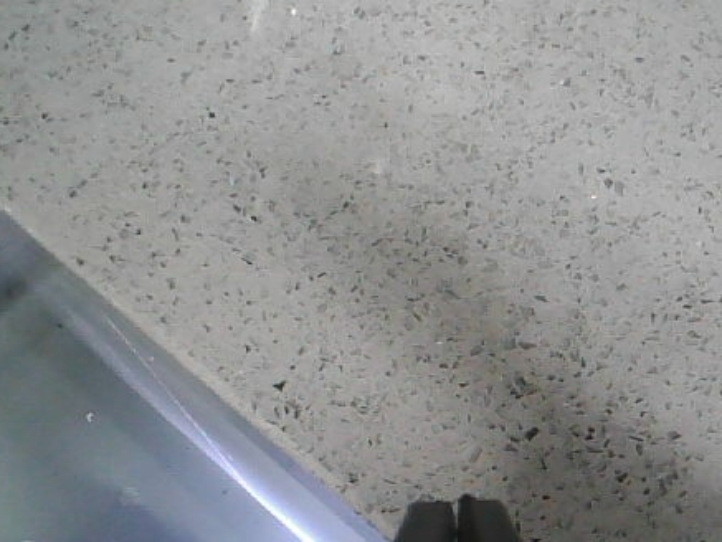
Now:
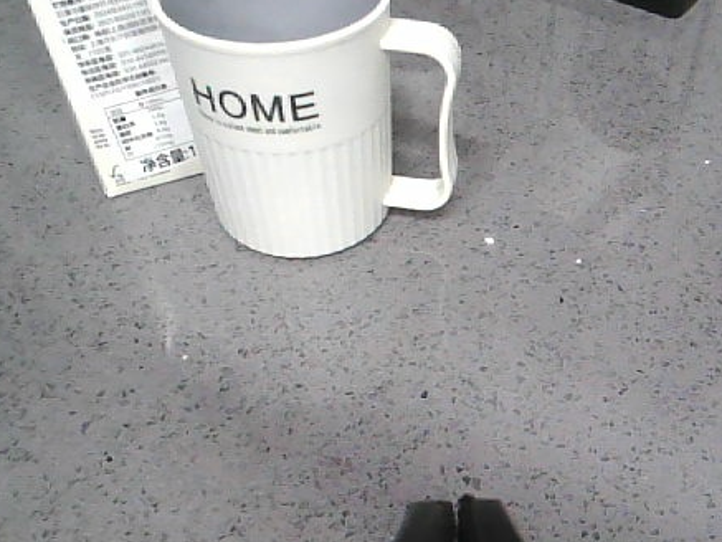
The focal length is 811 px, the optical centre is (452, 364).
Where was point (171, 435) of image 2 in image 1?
[278, 97]
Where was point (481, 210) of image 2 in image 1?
out of view
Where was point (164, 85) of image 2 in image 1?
out of view
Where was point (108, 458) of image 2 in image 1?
[210, 114]
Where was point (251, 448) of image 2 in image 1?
[367, 121]
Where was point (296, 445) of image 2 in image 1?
[417, 123]
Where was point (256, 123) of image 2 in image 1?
out of view
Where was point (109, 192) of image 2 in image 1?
out of view
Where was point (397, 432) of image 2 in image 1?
[532, 121]
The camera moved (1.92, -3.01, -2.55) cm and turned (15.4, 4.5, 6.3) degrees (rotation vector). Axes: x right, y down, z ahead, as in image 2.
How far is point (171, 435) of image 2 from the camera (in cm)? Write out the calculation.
In image 1: (278, 97)
Lens distortion: small
Corrected for the turn = (278, 97) rotated by (-15.4, -4.5, -6.3) degrees = (204, 344)
Disparity in y = 344 - 435 = -91 px
Pixels from centre = 344 - 364 = -20 px
Depth = (focal length * move down - pixels from centre * move ahead) / disparity = (811 * (-3.01) - (-20) * (-2.55)) / (-91) = (-2441.11 - 51) / (-91) = -2492.11 / (-91) = 27.4 cm
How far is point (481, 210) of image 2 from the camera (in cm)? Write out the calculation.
In image 1: out of view, so can't triangulate
Estimated depth ≈ 36.1 cm
